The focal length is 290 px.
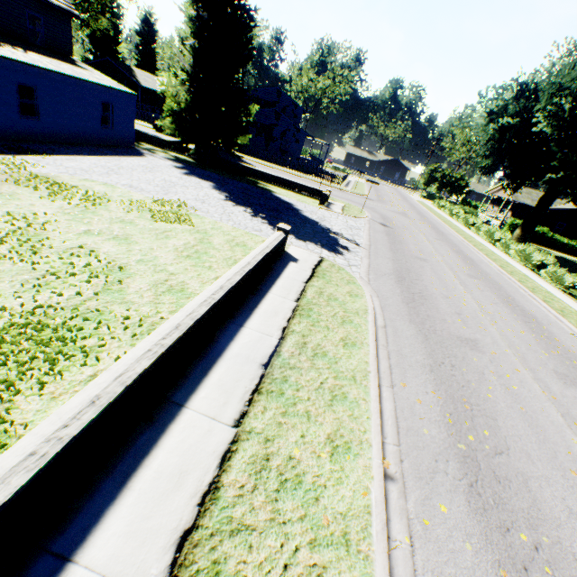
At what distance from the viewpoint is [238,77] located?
68.0 ft

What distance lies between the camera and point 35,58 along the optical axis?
50.0 ft

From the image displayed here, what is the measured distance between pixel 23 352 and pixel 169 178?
14242 mm

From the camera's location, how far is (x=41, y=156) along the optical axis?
1319 centimetres

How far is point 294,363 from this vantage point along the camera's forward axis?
216 inches

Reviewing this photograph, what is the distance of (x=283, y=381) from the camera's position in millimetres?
5012

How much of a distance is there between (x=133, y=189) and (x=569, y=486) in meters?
15.8

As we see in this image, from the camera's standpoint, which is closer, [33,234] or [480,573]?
[480,573]

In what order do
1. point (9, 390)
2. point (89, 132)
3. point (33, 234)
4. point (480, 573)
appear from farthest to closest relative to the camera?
point (89, 132)
point (33, 234)
point (9, 390)
point (480, 573)

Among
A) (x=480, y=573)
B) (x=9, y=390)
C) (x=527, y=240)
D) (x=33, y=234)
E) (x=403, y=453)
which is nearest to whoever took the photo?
(x=480, y=573)

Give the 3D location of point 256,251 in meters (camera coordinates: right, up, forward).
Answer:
(-0.88, 1.03, 7.96)

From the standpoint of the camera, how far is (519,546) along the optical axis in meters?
3.76

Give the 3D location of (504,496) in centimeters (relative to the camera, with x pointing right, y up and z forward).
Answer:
(325, -313, 435)

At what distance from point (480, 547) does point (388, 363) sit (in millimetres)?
3278

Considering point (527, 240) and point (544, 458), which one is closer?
point (544, 458)

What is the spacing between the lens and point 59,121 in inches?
637

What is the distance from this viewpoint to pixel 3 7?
1612 cm

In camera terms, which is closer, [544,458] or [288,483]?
[288,483]

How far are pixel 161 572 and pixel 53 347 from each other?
3474 millimetres

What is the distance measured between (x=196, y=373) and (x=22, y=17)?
2568cm

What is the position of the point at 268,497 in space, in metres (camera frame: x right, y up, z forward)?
(-0.24, -2.44, 3.37)

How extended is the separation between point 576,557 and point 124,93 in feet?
89.9

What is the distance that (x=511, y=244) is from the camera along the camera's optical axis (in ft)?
81.0
